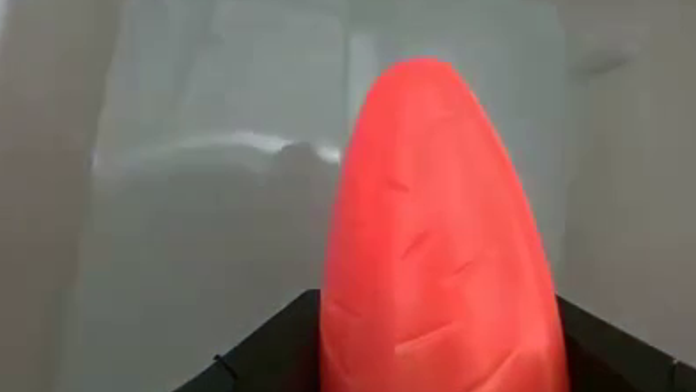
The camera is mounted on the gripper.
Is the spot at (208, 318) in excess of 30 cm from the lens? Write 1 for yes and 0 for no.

0

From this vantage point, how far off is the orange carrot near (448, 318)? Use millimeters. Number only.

80

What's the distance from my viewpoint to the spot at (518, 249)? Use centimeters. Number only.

8.5

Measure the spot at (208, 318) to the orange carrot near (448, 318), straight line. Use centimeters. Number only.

7.5

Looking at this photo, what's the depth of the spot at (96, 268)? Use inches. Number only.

5.1

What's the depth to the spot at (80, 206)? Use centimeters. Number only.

12.7

